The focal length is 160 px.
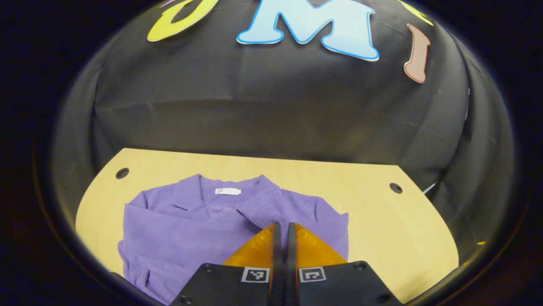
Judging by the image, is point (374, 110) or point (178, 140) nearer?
point (374, 110)

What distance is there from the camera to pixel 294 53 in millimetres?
310

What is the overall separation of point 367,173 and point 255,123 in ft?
1.305

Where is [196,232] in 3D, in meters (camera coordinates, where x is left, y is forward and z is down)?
(0.129, 0.204, 0.148)

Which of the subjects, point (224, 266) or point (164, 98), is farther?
point (164, 98)

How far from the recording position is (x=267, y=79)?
359 millimetres

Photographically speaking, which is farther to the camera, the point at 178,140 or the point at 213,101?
the point at 178,140

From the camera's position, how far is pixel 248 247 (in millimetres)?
90

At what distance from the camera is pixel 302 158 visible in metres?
0.495

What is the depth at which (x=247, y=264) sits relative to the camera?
0.227 ft

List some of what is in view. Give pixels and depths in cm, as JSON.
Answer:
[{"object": "wooden table", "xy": [400, 228], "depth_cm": 22.3}, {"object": "ribbed sleeve", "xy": [262, 209], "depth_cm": 16.0}, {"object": "purple garment", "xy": [183, 228], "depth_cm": 20.7}]

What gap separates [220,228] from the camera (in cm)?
22.1

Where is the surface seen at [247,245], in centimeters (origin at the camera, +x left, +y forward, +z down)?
(1.9, 9.3, 7.6)

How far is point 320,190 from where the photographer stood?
1.172 ft

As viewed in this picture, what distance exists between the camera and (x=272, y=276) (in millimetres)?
57

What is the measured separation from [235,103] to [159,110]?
289mm

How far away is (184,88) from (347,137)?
1.751 feet

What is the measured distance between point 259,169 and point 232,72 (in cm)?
31.4
